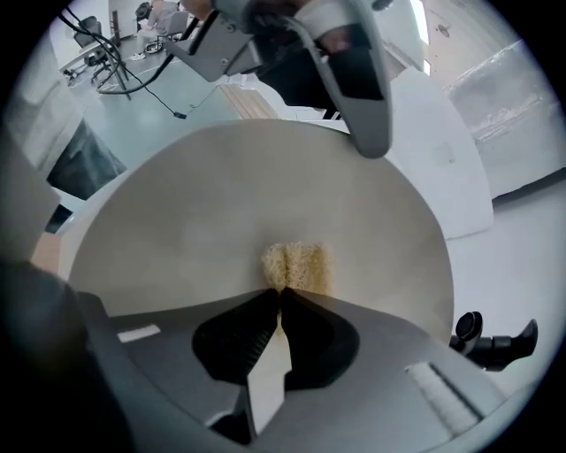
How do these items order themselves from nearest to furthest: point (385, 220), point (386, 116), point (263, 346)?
1. point (386, 116)
2. point (263, 346)
3. point (385, 220)

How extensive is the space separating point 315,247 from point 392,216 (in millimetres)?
82

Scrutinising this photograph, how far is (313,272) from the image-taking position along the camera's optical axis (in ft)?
0.391

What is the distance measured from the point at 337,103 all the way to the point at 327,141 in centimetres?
3.2

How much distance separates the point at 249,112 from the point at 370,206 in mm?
1630

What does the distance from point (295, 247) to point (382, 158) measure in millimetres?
110

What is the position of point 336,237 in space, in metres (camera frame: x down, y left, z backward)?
(0.014, -0.051, -0.119)

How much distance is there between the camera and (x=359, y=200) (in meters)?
0.111

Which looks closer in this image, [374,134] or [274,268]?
[374,134]

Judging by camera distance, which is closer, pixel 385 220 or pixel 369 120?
pixel 369 120

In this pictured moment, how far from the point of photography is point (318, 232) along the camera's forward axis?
0.385 feet

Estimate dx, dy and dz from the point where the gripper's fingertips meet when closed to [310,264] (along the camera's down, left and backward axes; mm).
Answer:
(-14, -34, -15)

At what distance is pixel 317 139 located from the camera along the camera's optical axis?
0.086m

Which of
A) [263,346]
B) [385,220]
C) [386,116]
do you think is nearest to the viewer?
[386,116]

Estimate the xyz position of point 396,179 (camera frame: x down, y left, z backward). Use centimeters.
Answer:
(-3.9, -10.2, -9.3)

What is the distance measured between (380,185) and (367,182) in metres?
0.013

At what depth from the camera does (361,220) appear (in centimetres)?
11.6

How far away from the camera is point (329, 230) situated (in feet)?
0.387

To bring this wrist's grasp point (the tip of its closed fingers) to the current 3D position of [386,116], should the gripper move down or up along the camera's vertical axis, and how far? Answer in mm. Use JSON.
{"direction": "up", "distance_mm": 113}

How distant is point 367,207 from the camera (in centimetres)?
11.2

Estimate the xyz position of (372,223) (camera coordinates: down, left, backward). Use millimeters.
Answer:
(1, -89, -115)

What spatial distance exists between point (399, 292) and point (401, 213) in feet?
0.282

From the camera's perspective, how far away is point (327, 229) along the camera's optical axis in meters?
0.118

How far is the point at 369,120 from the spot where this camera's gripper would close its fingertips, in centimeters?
13.4

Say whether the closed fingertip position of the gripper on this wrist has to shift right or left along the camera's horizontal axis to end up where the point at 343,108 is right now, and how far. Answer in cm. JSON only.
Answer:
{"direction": "right", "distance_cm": 4.1}

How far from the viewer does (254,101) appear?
115.8 cm
